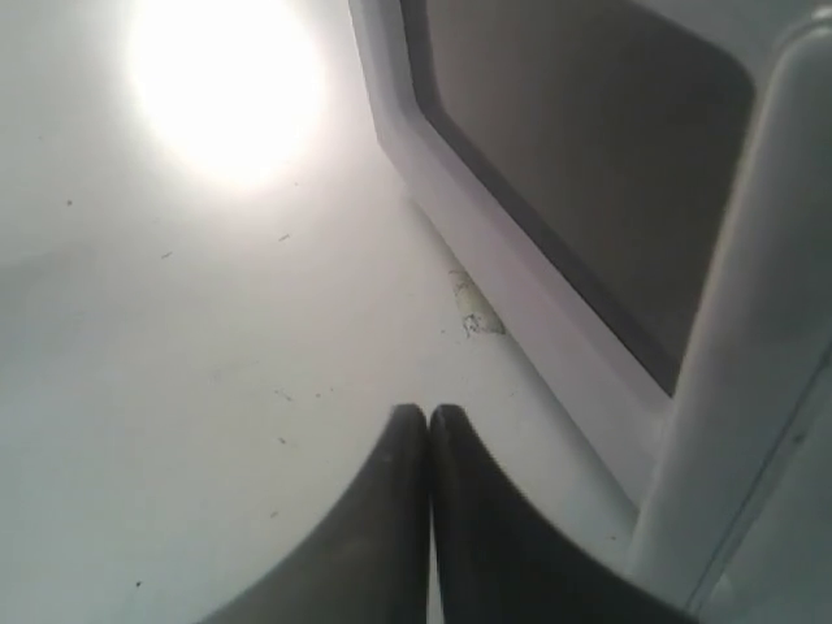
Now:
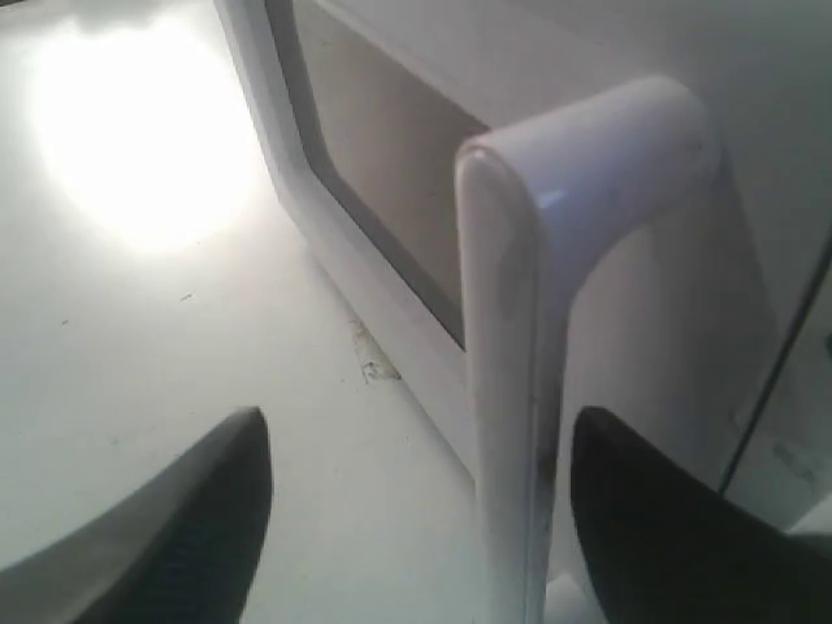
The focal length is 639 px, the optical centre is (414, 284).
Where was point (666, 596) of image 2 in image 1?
on the gripper
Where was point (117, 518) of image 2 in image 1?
on the gripper
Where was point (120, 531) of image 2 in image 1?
on the gripper
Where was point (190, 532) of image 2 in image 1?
on the gripper
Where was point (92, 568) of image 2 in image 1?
on the gripper
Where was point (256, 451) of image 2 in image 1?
on the gripper
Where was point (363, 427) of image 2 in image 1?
[465, 380]
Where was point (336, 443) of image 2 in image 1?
[437, 395]
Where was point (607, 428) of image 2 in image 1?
on the gripper
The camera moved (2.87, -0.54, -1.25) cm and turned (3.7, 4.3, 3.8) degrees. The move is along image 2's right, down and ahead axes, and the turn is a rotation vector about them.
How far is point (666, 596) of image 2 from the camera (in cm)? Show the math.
In image 1: it moves with the camera, so can't triangulate
Depth by eye ≈ 8.0 cm
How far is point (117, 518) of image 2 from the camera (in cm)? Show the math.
In image 1: it moves with the camera, so can't triangulate
Depth by eye ≈ 8.3 cm
